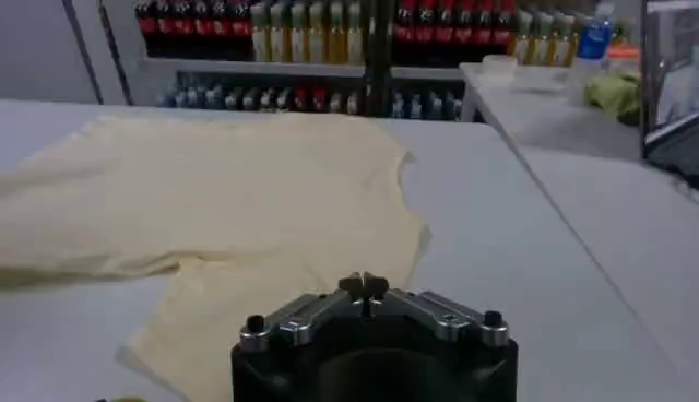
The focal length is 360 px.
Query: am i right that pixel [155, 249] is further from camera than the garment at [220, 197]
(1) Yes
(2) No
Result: (2)
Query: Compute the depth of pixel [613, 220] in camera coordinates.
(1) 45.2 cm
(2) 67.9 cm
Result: (1)
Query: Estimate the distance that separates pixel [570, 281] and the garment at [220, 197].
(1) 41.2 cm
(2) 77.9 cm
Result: (1)
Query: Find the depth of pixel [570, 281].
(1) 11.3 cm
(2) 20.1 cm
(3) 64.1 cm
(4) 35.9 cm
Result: (4)
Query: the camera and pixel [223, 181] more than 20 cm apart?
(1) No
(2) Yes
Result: (2)
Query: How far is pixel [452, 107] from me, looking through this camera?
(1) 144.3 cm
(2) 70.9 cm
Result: (1)
